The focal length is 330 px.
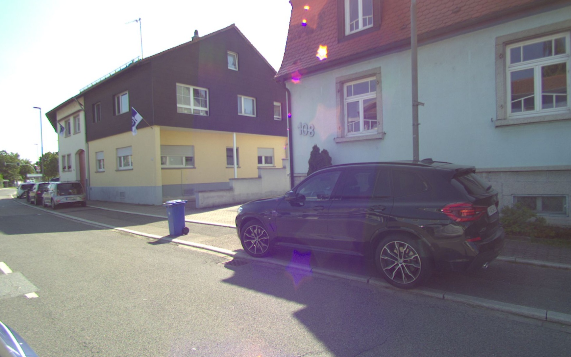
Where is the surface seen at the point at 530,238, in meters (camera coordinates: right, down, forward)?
(4.79, 1.13, 6.57)

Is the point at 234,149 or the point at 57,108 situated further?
the point at 57,108

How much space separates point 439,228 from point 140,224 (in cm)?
1004

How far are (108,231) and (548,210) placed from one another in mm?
11728

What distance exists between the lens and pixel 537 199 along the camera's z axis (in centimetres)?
711

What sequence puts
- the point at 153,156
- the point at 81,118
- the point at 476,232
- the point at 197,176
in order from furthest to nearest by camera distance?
the point at 81,118 → the point at 197,176 → the point at 153,156 → the point at 476,232

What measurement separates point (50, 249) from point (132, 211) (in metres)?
7.98

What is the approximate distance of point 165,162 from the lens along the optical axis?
76.9 ft

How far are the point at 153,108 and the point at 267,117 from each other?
27.0 ft

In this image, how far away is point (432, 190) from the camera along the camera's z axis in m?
4.19

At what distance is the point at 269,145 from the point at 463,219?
20.4 m

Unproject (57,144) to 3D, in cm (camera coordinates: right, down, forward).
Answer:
(-2007, -290, 2831)

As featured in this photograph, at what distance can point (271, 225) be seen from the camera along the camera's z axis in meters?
5.85

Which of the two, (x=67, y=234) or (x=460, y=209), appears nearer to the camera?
(x=460, y=209)

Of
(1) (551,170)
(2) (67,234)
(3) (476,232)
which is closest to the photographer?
(3) (476,232)

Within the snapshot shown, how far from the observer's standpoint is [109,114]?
20.3 meters

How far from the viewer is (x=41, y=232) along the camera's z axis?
33.2ft

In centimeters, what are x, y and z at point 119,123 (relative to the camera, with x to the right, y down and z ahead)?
(-996, -319, 1938)

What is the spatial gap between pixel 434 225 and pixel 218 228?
696 cm

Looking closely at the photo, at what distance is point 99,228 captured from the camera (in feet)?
36.6

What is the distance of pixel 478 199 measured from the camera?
3873mm

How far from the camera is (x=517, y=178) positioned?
7233mm

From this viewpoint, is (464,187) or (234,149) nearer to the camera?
(464,187)
